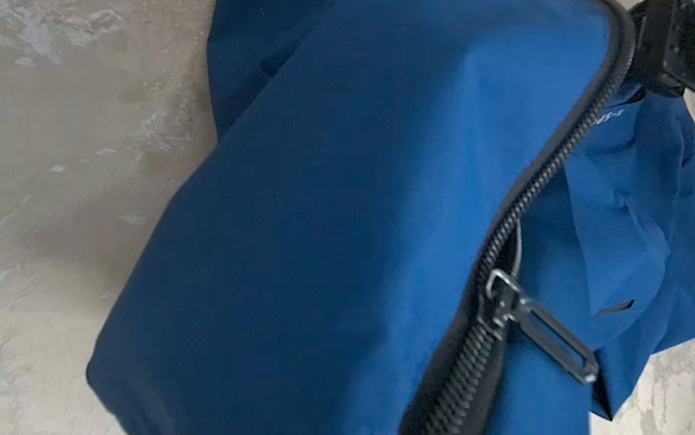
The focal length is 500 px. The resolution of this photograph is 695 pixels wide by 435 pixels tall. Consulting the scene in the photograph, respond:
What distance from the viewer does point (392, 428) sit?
0.07 m

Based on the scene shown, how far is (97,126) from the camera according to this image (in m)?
0.27

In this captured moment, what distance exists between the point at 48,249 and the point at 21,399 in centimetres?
6.2

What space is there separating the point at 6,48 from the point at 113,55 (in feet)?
0.16

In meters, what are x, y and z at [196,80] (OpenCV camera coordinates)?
(-0.090, -0.078, 0.295)

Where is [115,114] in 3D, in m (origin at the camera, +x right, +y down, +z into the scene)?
(-0.125, -0.053, 0.271)

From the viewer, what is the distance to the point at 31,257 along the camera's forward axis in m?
0.24

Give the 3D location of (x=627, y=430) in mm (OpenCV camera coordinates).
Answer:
(247, 173, 444)

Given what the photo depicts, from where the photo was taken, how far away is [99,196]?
26.2 cm

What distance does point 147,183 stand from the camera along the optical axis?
275 millimetres

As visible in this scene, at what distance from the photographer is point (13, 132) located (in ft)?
0.81

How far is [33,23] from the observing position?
0.844 ft

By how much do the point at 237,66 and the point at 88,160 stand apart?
3.73 inches

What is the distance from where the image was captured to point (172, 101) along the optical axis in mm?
287

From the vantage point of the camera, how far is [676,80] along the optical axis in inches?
13.85
